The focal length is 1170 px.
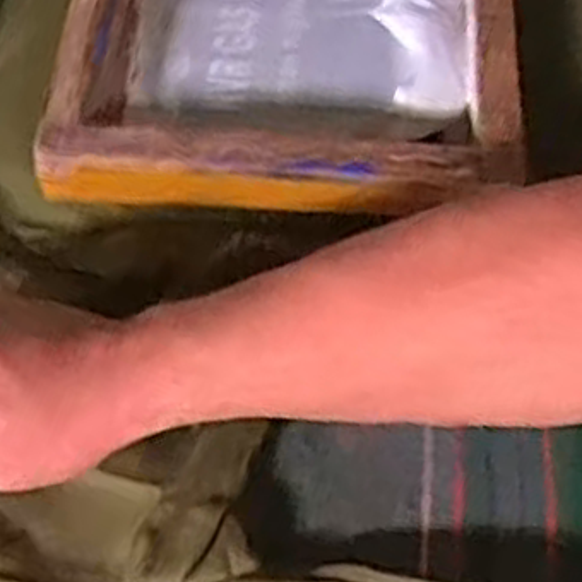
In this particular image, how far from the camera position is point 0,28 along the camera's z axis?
744 mm

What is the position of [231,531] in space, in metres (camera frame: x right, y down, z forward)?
(-0.028, 0.116, 0.566)

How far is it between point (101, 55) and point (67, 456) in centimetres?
29.2

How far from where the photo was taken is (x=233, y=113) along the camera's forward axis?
0.728 m

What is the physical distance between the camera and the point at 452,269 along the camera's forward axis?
18.53 inches

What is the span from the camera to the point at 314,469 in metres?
0.598

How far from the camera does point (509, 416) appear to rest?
496 mm

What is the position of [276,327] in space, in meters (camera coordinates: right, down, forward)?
(-0.006, 0.016, 0.493)

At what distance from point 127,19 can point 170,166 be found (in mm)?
145

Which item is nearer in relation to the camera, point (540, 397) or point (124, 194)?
point (540, 397)

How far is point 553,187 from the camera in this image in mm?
477

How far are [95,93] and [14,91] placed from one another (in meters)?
0.057

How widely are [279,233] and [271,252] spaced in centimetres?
1.2

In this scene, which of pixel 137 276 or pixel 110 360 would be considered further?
pixel 137 276

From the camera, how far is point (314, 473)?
1.963ft

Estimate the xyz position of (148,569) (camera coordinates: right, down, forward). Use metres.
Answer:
(-0.068, 0.132, 0.558)

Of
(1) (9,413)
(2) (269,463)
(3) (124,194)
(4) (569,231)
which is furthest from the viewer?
(3) (124,194)

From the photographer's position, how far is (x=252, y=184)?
2.146 ft

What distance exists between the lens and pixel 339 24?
0.760 meters

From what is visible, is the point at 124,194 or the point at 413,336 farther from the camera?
the point at 124,194

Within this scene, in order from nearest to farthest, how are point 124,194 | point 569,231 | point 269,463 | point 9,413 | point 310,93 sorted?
point 569,231, point 9,413, point 269,463, point 124,194, point 310,93

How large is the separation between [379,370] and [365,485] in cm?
13.3

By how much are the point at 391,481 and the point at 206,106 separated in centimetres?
27.5
